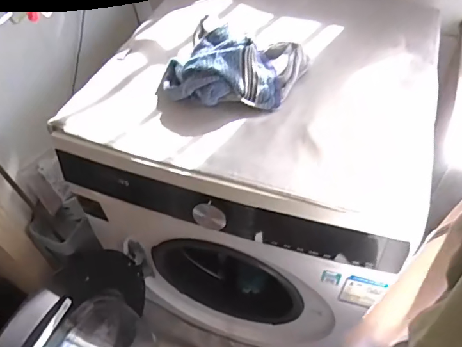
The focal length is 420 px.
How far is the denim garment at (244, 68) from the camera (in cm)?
70.0
